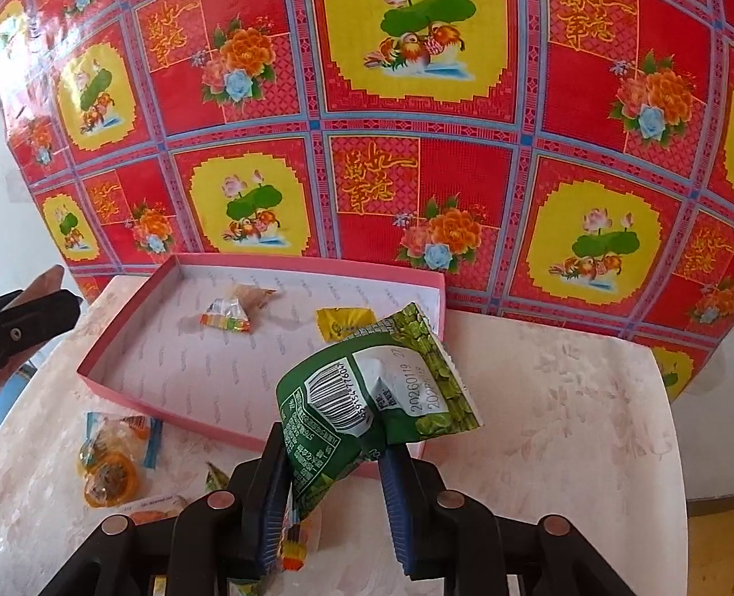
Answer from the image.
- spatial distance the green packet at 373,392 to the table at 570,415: 0.200 m.
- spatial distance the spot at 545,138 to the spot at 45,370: 0.493 m.
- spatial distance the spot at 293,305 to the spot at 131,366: 0.160 m.
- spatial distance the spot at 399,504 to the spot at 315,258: 0.260 m.
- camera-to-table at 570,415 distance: 0.216 m.
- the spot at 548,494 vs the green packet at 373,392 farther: The spot at 548,494.
